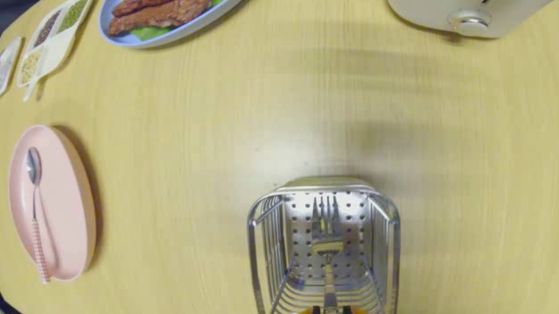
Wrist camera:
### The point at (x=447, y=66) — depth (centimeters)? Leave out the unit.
22.1

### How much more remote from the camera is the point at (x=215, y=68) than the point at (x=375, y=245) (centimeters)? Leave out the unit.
4.0

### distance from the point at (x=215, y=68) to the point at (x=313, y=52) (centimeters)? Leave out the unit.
9.1

